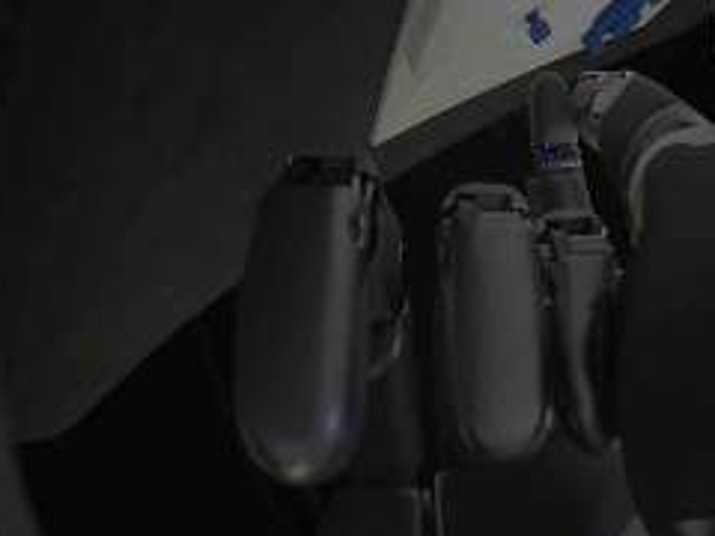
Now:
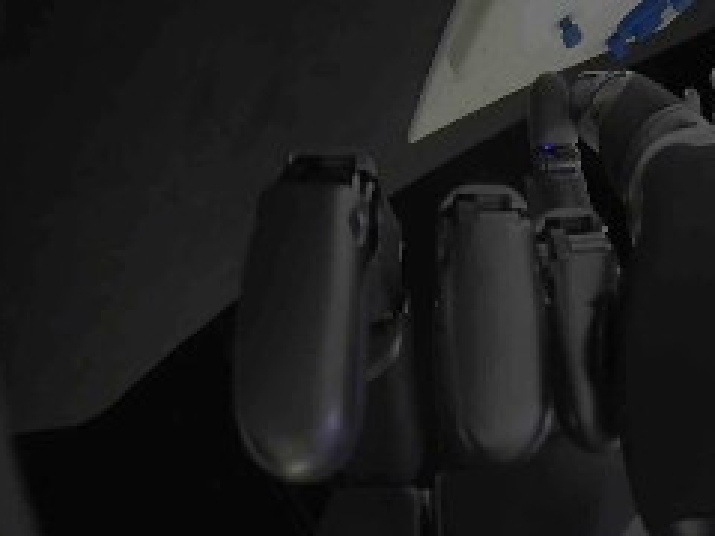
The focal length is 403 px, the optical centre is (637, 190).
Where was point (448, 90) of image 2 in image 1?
[409, 89]
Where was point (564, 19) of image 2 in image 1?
[531, 13]
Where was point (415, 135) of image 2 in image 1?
[379, 137]
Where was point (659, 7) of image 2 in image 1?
[637, 3]
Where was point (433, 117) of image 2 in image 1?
[396, 118]
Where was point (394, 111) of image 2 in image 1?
[357, 111]
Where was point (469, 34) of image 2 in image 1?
[424, 28]
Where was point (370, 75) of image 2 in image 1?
[323, 74]
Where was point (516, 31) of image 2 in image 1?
[478, 25]
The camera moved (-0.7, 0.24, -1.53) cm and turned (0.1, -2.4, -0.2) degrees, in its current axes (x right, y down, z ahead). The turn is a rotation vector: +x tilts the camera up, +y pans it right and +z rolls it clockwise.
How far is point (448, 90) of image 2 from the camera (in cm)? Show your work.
Same point in image 1: (409, 89)
Lens distortion: too large to triangulate
Depth ≈ 24.7 cm
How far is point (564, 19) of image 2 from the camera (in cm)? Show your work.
Same point in image 1: (531, 13)
Lens distortion: too large to triangulate
Depth ≈ 24.3 cm
